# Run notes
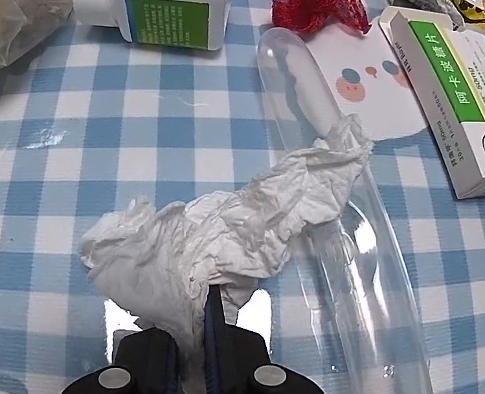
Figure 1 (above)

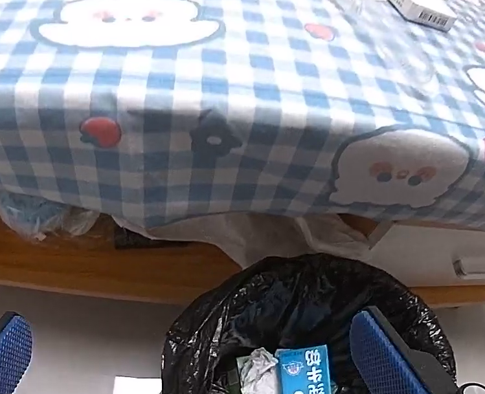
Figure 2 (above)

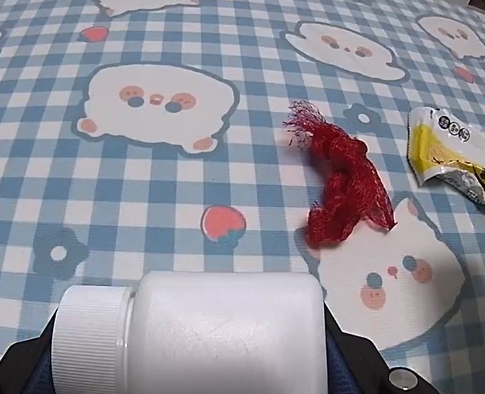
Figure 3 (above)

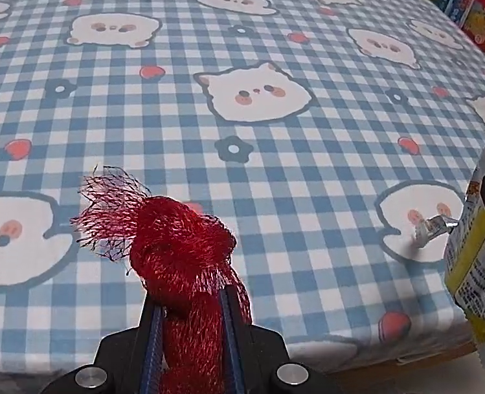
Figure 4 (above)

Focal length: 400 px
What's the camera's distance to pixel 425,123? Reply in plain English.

I'd estimate 15.2 inches.

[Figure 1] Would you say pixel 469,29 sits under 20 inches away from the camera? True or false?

true

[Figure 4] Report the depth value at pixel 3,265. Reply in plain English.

Around 8.3 inches.

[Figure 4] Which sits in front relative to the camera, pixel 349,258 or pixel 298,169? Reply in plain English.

Pixel 349,258, by the look of it.

